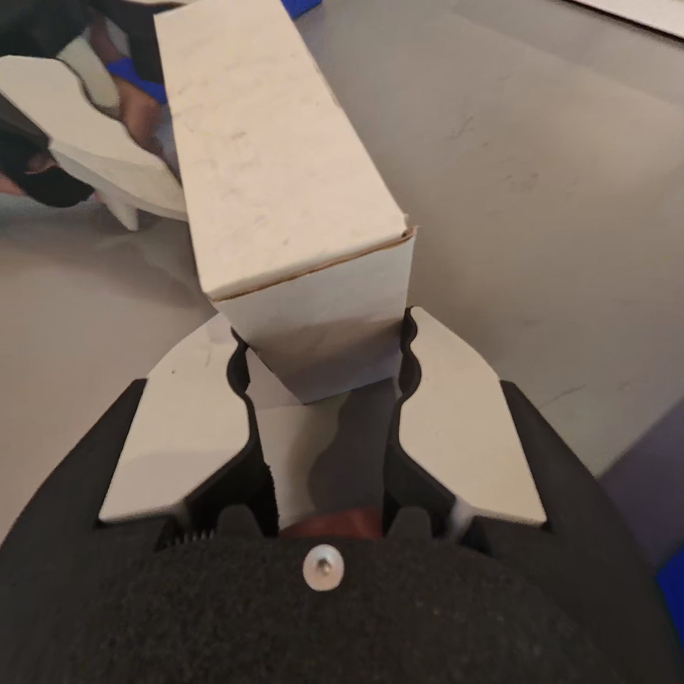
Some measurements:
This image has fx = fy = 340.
What's the depth of point (226, 420) in this frame (centimetres)?
7.7

What's the depth of point (433, 120) in this frame (centimetres)?
24.7

What's the depth of point (658, 278) in this frame (centimetres)?
18.0

What's the depth of point (433, 116) in this frame (centimetres)?
24.9

What's the depth of point (312, 46) in this frame (centimetres)?
30.7

What's the depth of point (518, 78) in this frame (centimetres)?
25.4

Give me the range from the camera to point (309, 44). Answer in centimetres.
30.9

